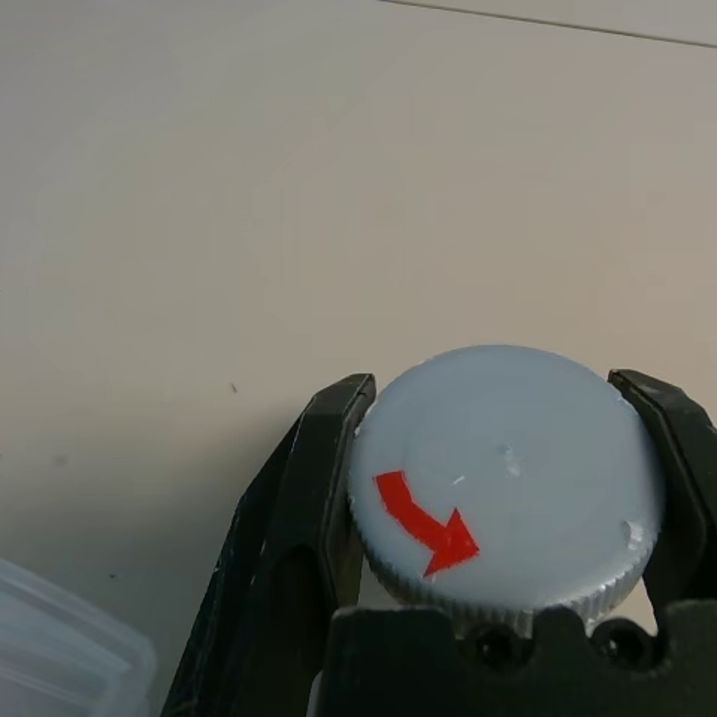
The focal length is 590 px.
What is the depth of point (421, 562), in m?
0.085
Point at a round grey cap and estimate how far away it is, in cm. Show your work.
Location: (510, 477)
Opposite edges: (353, 443), (660, 524)
Apparent size = sqrt((660 - 353)^2 + (524 - 443)^2) = 318 px
Real size ≈ 5.1 cm
Distance from the camera = focal length * real size / apparent size = 590 * 5.1 / 318 = 9.5 cm
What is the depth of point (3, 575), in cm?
12.7
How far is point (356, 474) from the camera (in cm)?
9.5
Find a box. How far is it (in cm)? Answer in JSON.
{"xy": [39, 643], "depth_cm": 11.9}
